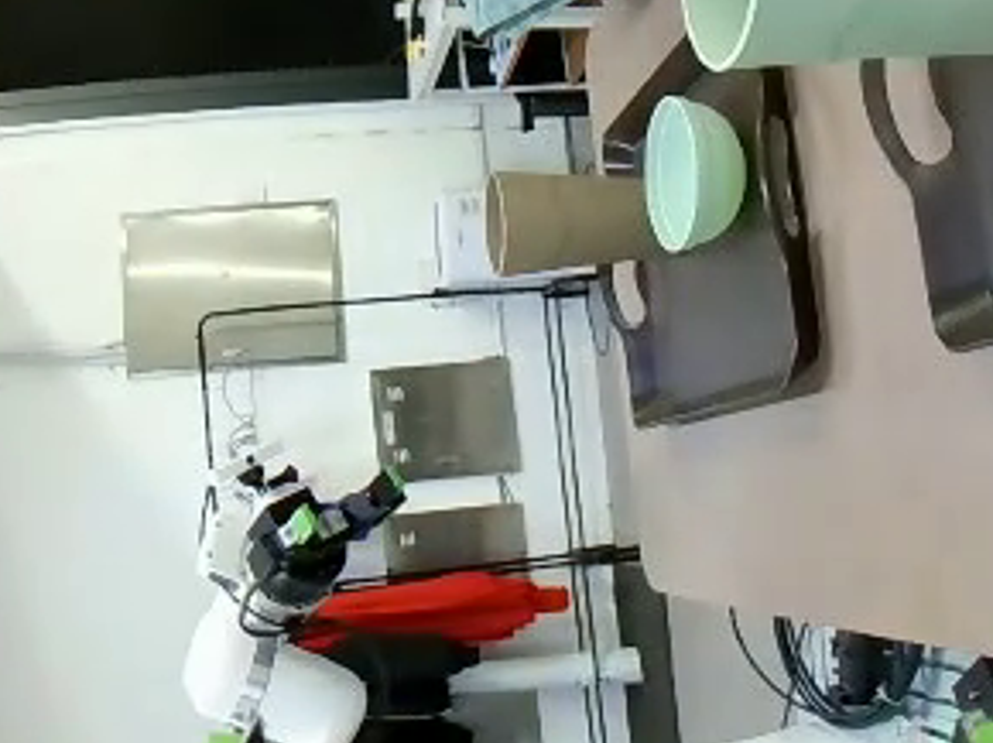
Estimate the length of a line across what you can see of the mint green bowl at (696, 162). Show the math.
Real size ≈ 9.9 cm
Opposite edges: (696, 104), (696, 244)
Size in pixels = 244 - 104 = 140 px
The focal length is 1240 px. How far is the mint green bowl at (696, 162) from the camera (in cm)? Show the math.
Depth = focal length × real size / size in pixels = 1240 × 9.9 / 140 = 87.7 cm
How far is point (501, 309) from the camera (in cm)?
444.8
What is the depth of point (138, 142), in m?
4.094
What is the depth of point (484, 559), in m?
4.361
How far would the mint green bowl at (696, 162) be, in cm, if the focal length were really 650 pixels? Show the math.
Depth = focal length × real size / size in pixels = 650 × 9.9 / 140 = 46.0 cm
